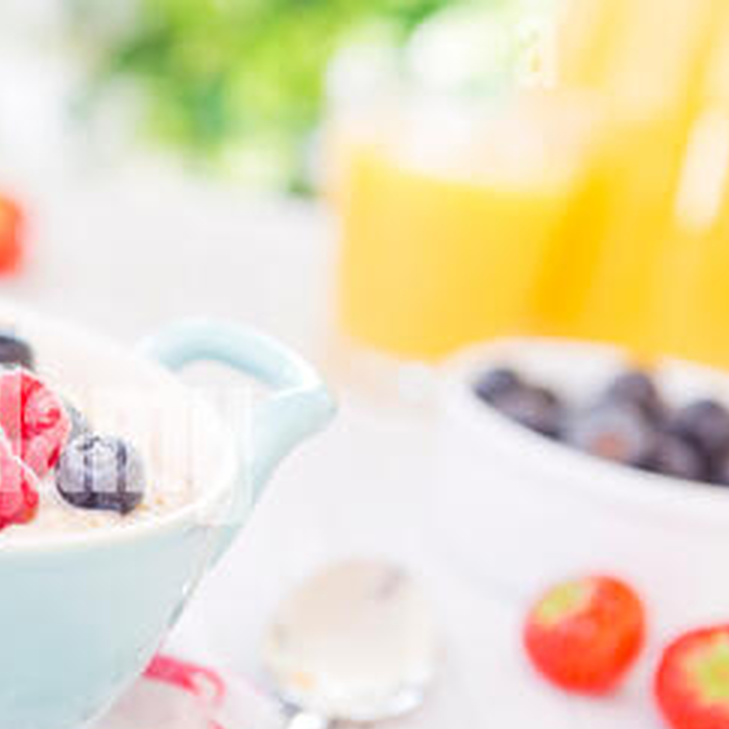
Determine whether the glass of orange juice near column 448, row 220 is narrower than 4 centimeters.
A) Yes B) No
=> B) No
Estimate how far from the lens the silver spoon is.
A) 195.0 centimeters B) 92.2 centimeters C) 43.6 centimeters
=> C) 43.6 centimeters
